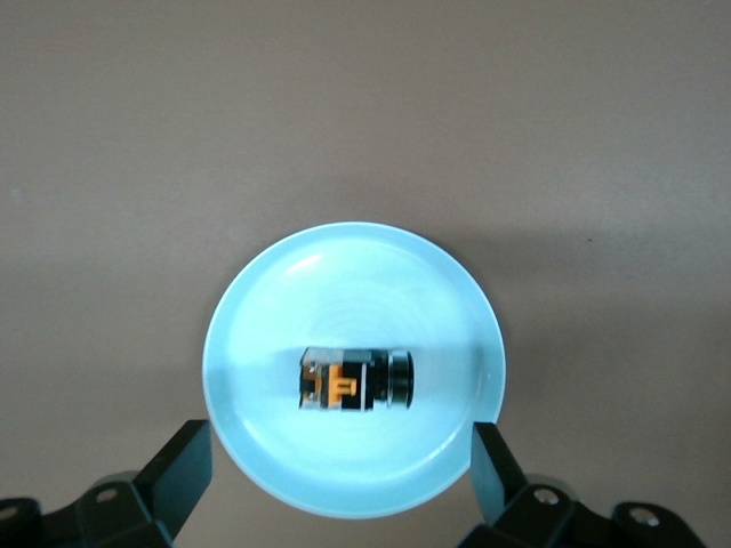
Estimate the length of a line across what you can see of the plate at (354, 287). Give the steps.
Actual size ≈ 18.8 cm
Edges: (276, 497), (429, 242)
Apparent size = √((429 − 276)² + (497 − 242)²) = 297 px
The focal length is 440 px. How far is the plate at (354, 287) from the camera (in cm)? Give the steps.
Distance from the camera = focal length × actual size / apparent size = 440 × 18.8 / 297 = 27.9 cm
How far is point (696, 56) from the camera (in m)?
0.274
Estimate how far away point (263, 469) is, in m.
0.282
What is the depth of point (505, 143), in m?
0.278
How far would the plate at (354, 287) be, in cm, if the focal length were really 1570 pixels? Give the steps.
Distance from the camera = focal length × actual size / apparent size = 1570 × 18.8 / 297 = 99.4 cm
